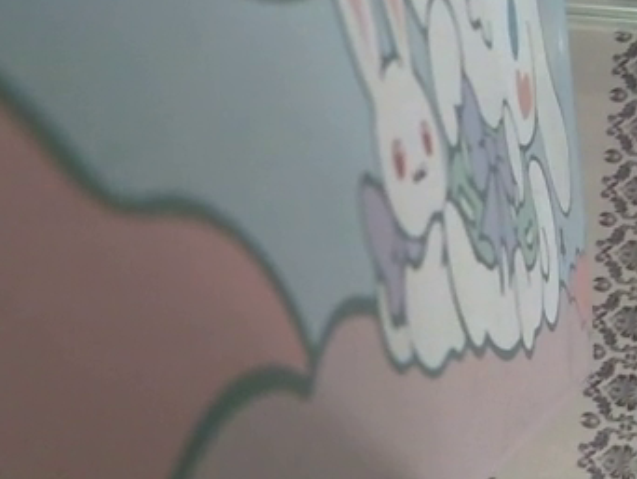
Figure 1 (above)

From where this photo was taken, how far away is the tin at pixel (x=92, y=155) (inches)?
1.7
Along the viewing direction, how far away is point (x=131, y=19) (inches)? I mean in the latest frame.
1.8
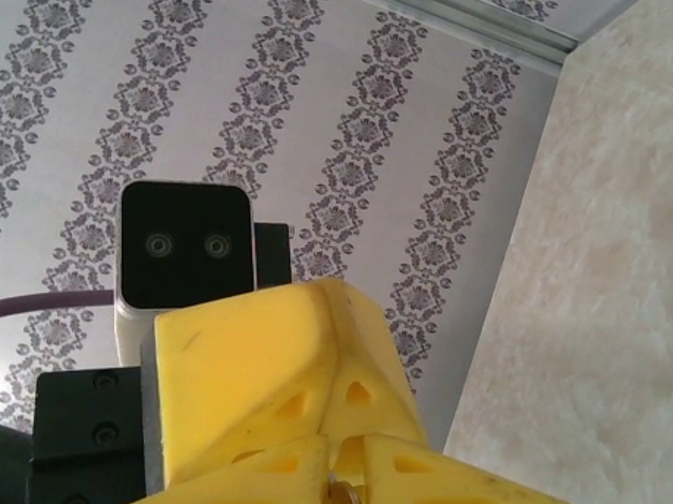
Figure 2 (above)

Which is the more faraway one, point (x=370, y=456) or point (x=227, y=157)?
point (x=227, y=157)
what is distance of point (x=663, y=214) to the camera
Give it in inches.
15.8
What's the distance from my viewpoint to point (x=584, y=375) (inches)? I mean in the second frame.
17.0
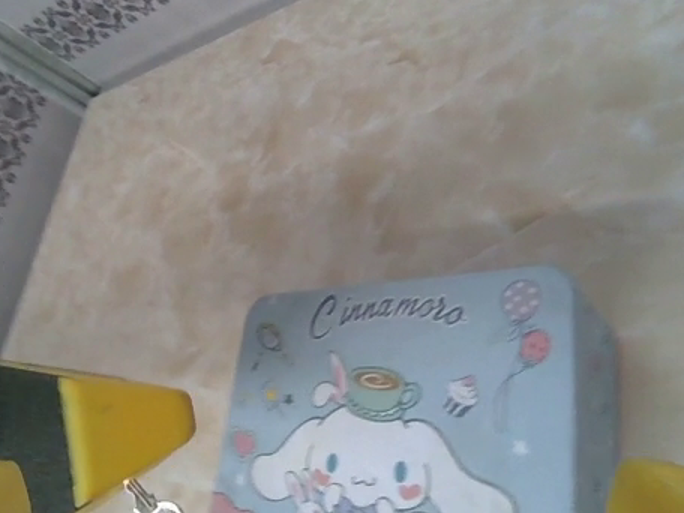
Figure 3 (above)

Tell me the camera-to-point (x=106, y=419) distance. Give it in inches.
6.4
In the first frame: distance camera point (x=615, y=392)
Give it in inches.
26.4
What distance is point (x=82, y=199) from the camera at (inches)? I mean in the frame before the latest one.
27.2
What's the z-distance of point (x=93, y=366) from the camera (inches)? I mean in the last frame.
21.2
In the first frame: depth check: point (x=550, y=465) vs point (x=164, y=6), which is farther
point (x=550, y=465)
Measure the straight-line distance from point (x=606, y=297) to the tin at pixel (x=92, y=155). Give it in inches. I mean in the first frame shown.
27.5
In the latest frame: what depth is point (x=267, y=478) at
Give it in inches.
10.8
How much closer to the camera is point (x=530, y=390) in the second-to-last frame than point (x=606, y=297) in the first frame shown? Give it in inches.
7.1
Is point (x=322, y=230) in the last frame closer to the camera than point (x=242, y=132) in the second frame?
yes
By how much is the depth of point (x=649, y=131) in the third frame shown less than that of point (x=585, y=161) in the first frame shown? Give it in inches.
16.1
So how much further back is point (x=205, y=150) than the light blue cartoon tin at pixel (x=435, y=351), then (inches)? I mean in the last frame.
12.2
